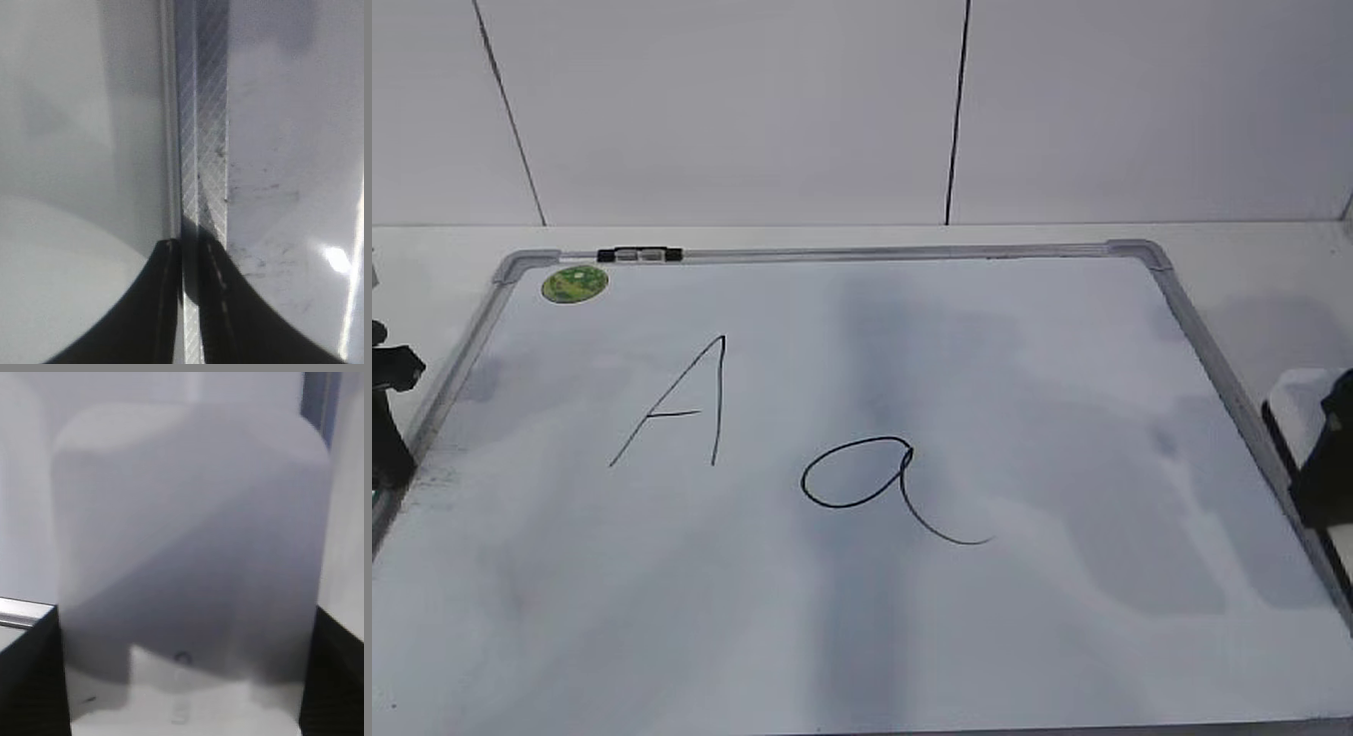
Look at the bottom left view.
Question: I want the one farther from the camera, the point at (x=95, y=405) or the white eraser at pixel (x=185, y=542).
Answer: The point at (x=95, y=405)

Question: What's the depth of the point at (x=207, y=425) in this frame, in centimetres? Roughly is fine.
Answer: 8 centimetres

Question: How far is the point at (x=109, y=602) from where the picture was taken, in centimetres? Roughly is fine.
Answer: 9 centimetres

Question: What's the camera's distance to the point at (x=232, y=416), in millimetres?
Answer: 80 millimetres

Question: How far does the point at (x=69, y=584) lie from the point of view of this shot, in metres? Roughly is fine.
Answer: 0.09 metres

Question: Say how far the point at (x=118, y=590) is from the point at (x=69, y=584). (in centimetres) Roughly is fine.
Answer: 1 centimetre

